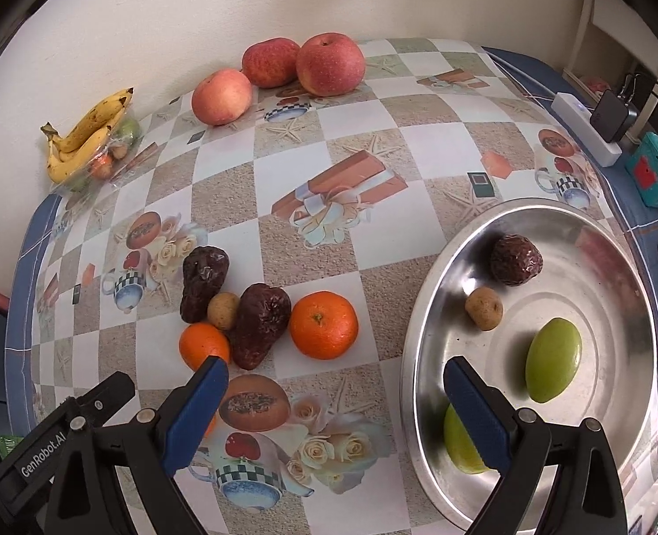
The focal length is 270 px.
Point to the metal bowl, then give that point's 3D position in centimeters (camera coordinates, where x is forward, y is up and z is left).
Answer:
[428, 289], at (13.7, -1.1, -5.3)

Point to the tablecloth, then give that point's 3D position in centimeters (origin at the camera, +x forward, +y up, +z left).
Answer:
(366, 121), at (22.7, 13.8, -3.5)

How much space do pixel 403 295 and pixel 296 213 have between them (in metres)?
0.100

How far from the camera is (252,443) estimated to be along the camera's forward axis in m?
0.146

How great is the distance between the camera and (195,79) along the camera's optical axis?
12.82 inches

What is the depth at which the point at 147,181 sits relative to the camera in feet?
0.839

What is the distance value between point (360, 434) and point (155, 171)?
33.4cm

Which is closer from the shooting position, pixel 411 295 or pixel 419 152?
pixel 411 295

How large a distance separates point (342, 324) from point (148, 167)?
31.0cm

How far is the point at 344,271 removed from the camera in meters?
0.182

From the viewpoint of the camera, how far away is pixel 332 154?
0.706 ft

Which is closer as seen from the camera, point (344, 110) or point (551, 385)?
point (551, 385)

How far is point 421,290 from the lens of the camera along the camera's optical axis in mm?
138

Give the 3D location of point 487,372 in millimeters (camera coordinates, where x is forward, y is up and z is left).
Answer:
(143, -66, -101)

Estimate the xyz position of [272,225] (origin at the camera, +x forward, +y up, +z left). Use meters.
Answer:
(0.203, 0.033, 0.043)

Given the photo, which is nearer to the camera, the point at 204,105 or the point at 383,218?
the point at 383,218

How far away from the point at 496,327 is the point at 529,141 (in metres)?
0.194

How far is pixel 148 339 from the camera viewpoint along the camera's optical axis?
186mm

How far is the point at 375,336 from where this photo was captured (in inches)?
6.44
